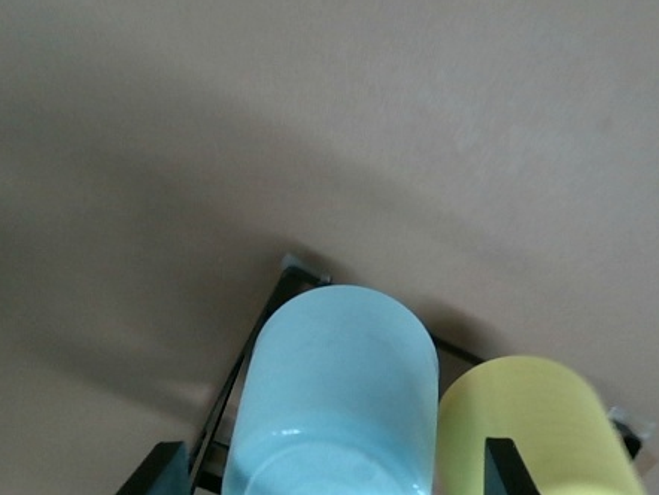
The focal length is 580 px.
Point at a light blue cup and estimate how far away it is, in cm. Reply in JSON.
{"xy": [328, 477], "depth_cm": 15.7}
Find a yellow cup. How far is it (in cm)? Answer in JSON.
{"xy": [530, 400], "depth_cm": 21.8}
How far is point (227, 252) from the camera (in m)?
0.30
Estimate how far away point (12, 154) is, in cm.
28.1
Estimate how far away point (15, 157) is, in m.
0.28
